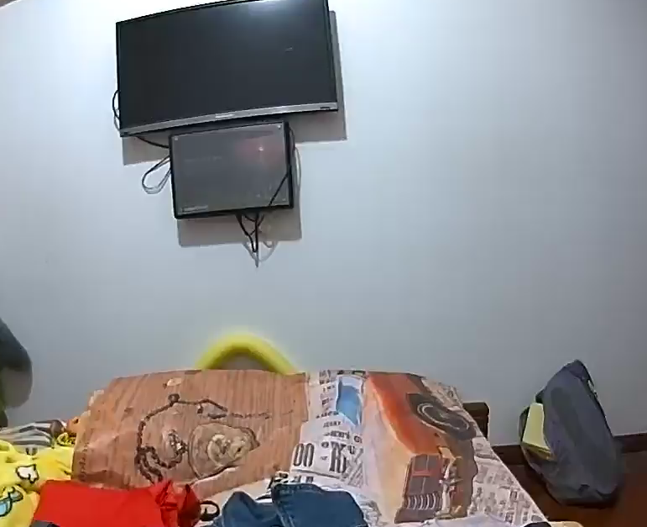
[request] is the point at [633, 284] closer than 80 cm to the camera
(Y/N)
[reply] N
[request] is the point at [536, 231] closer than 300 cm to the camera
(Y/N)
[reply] Y
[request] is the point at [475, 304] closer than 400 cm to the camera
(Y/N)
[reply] Y
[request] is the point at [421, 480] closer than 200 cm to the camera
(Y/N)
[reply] Y
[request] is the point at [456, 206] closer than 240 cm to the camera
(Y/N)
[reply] Y
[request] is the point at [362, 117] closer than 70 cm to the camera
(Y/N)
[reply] N
